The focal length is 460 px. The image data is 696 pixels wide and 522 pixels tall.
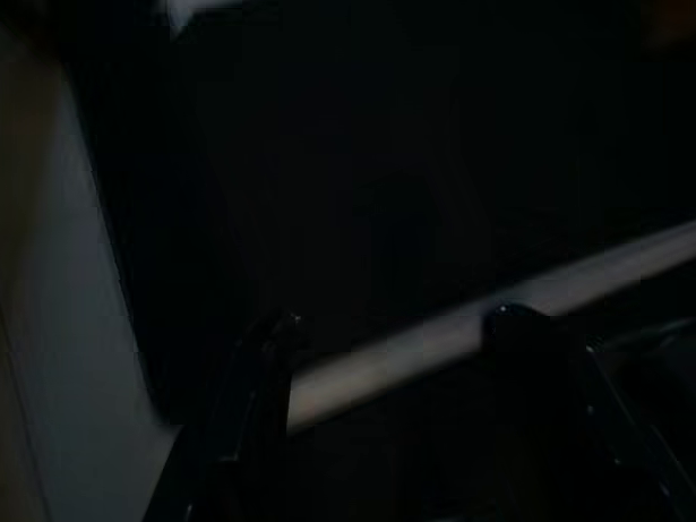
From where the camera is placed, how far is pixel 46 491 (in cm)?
60.6

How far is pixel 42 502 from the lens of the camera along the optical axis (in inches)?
23.81

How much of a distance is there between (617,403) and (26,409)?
75.8 centimetres

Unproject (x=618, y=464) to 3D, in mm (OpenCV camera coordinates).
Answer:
(38, 29, 63)

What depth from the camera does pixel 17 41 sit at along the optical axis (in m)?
0.767

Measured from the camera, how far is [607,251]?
0.626 m

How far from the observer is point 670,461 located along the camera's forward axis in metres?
0.063

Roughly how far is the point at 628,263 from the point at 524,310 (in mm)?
626

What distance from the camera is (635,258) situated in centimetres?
62.2

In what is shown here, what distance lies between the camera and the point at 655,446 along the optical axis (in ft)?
0.215

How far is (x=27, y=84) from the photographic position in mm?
745

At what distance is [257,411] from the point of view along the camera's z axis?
0.075 meters

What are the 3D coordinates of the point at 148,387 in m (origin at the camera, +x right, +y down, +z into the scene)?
(-0.266, 0.169, 0.615)

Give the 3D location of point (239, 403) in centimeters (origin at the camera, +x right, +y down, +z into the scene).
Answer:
(-1.8, 2.3, 7.4)
